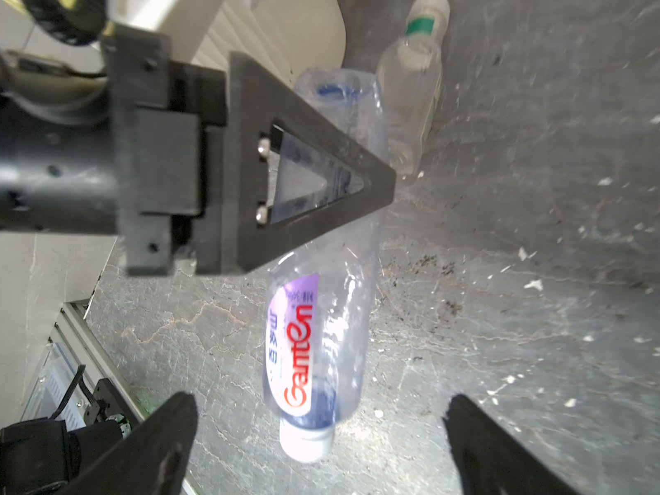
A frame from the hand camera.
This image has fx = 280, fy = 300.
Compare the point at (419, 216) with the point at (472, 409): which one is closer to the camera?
the point at (472, 409)

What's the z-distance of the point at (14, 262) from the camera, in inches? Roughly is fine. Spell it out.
eighteen inches

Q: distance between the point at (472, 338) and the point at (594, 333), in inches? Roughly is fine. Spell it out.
three inches

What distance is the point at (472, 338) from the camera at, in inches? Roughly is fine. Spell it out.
nine inches

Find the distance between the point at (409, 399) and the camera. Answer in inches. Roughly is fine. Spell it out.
ten inches

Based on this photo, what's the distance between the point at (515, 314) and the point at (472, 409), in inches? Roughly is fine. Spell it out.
seven inches

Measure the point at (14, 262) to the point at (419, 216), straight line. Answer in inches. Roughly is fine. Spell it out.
twenty-six inches

